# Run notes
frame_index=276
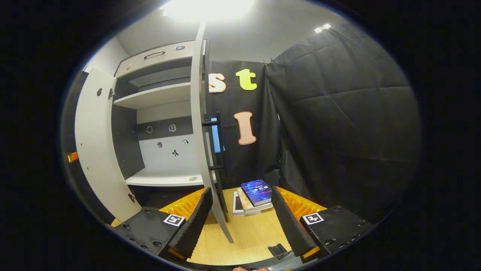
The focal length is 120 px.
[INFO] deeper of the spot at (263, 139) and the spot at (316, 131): the spot at (263, 139)
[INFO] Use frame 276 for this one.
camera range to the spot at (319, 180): 0.704 m
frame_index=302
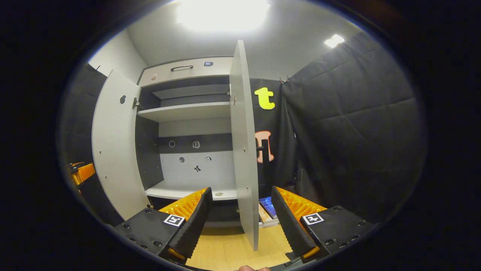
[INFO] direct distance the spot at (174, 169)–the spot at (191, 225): 0.695 m
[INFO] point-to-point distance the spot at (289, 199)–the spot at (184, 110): 0.495 m
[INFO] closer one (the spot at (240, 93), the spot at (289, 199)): the spot at (289, 199)
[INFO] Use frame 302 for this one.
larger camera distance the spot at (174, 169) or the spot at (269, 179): the spot at (269, 179)
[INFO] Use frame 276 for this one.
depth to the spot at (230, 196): 0.799 m
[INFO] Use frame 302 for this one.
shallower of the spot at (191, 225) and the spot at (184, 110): the spot at (191, 225)
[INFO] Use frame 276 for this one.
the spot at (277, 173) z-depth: 1.089 m
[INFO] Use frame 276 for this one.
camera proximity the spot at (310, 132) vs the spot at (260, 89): the spot at (310, 132)
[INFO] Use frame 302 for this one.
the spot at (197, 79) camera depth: 0.454 m
